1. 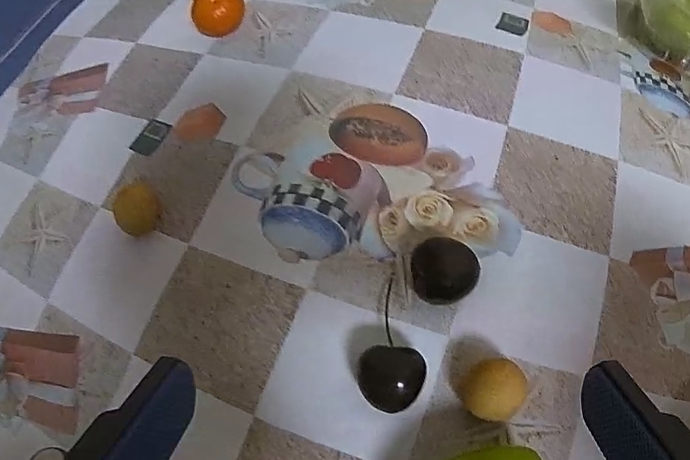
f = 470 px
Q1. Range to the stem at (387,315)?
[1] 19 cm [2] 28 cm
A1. [1]

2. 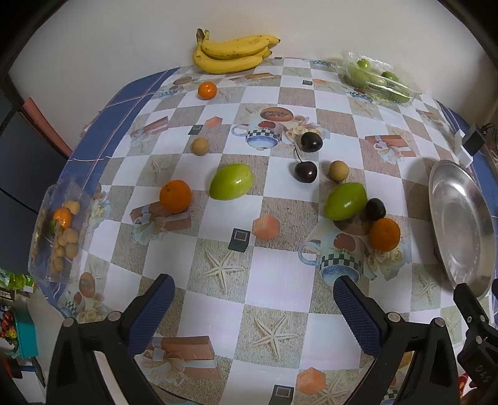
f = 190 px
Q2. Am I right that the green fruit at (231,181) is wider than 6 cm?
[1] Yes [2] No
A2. [2]

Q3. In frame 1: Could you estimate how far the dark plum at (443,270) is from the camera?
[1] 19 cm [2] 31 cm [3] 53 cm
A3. [1]

